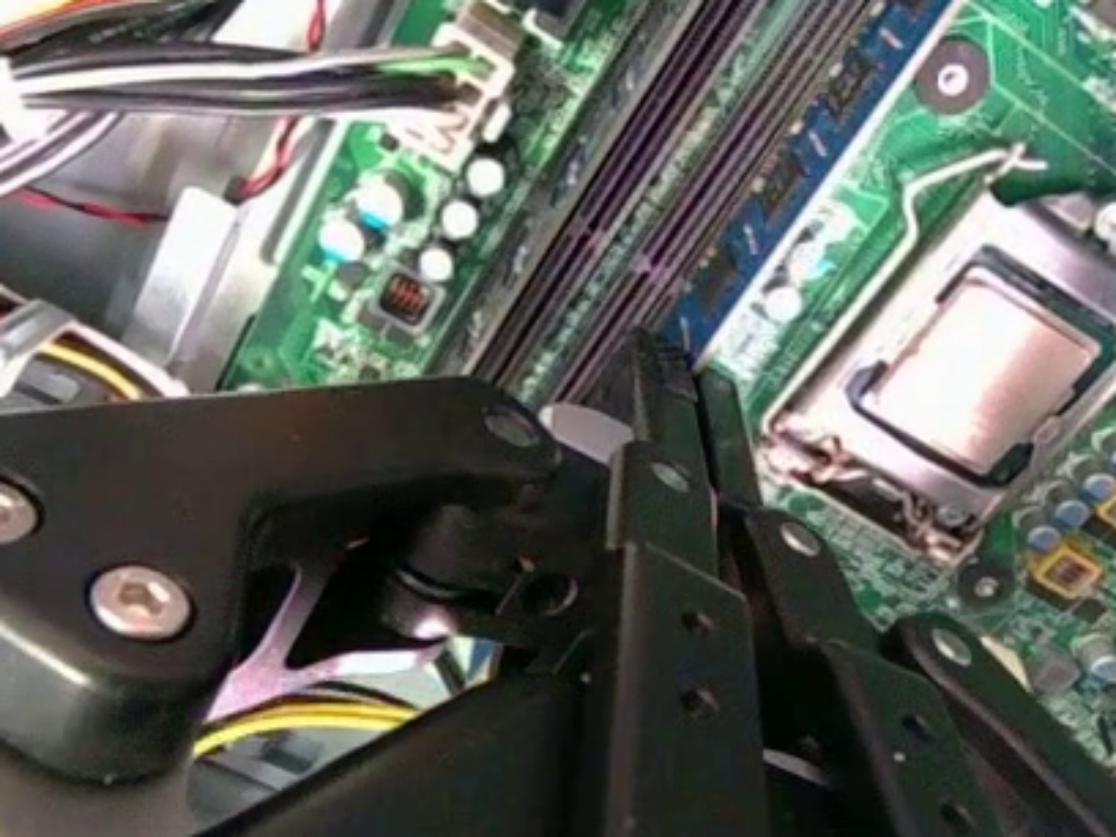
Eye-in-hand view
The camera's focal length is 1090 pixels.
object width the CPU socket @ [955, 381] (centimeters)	6.6
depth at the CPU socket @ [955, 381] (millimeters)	197
